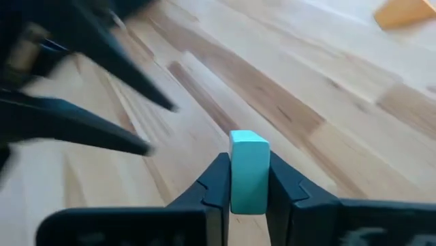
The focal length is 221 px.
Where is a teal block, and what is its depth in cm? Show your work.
Pixel: (248, 170)
Edges: (231, 172), (268, 172)
Size in the image = 268 - 231 = 37 px
Actual size ~ 1.4 cm
Depth = focal length * actual size / size in the image = 221 * 1.4 / 37 = 8.4 cm
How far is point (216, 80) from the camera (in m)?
0.30
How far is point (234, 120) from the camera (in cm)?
26.2
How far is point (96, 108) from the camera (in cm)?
34.7
